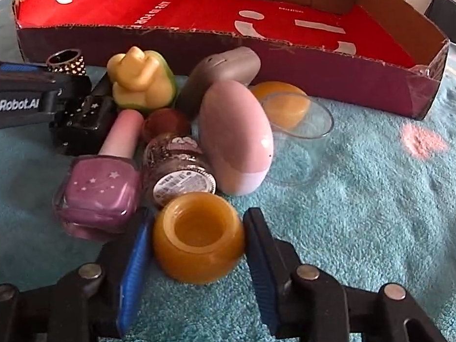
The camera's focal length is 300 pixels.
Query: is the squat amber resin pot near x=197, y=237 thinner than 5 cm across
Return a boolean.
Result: True
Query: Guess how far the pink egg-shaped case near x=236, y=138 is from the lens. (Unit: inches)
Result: Its depth is about 4.8 in.
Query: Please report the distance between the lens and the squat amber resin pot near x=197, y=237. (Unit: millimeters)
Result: 110 mm from the camera.
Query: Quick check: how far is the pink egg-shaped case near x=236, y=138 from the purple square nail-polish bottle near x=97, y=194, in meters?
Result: Around 0.062 m, point to point.
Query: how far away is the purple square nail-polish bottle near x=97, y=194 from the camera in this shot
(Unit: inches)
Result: It's 4.6 in away.
